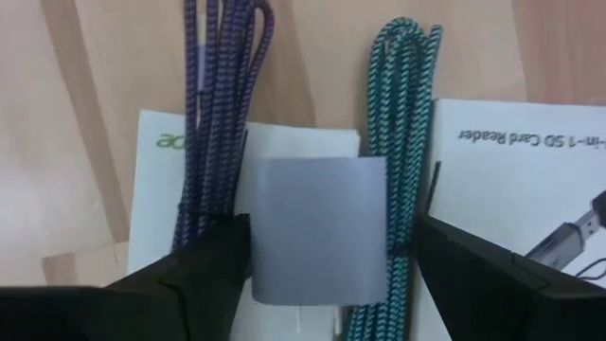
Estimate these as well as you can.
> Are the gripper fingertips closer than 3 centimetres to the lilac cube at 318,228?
Yes
